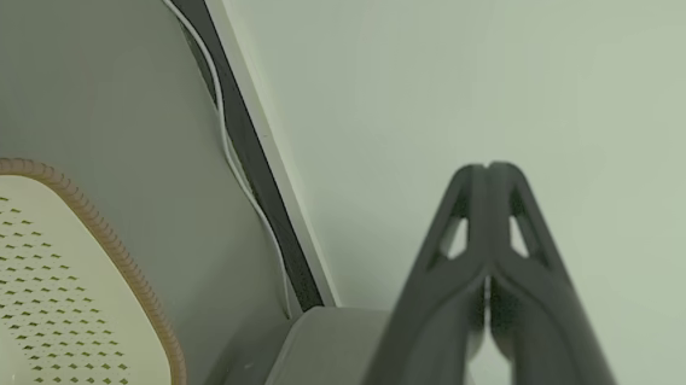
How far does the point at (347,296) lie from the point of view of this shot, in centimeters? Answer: 96.9 centimeters
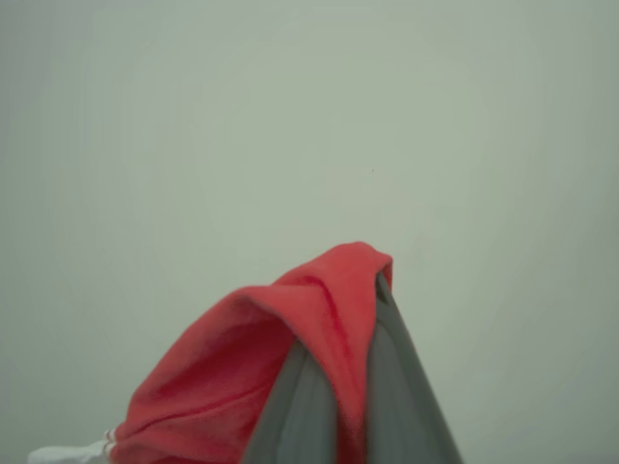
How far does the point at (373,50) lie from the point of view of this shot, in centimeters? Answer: 44.1 centimeters
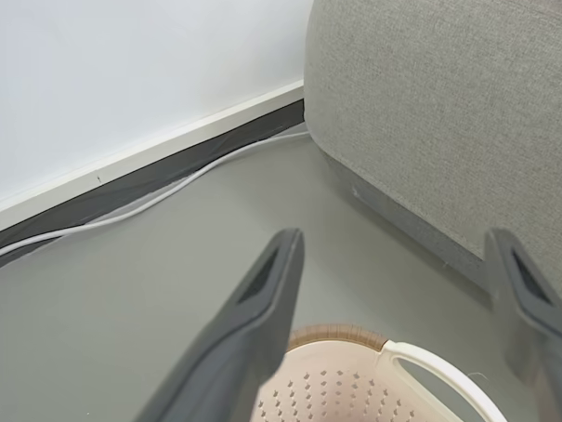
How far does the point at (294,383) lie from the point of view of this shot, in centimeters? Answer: 30.9 centimeters
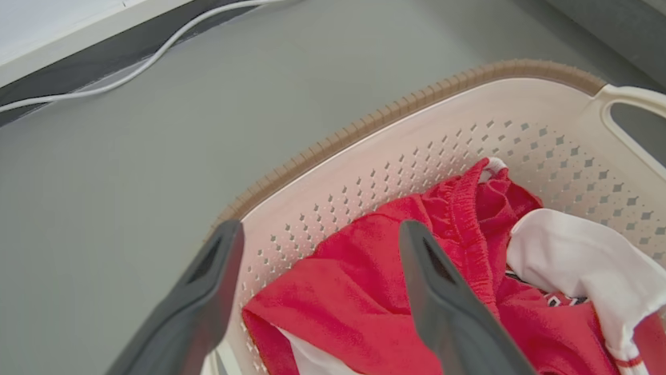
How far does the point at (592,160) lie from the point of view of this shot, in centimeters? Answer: 25.8 centimeters
